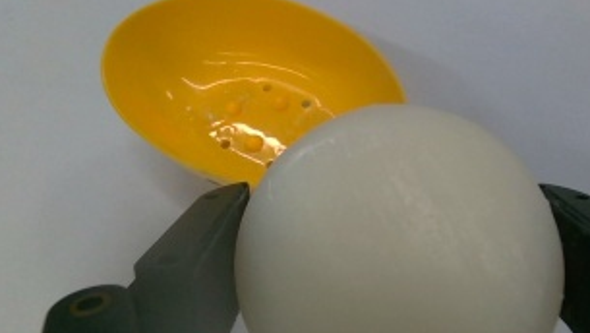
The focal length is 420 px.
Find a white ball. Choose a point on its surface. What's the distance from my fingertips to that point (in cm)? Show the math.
Where the fingertips would meet: at (388, 208), depth ≈ 11.2 cm
White ball: at (399, 264), depth ≈ 6.8 cm
Forward = object depth − fingertip depth = 6.8 − 11.2 = -4.4 cm
Right of the fingertips ≈ -0.2 cm
Down from the fingertips ≈ 0.6 cm
Distance = √(forward² + right² + down²) = √((-4.4)² + (-0.2)² + 0.6²) = 4.4 cm
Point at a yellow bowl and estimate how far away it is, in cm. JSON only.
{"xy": [235, 68], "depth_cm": 18.8}
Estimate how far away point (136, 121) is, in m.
0.156
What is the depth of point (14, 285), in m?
0.195
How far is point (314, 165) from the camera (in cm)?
7.5
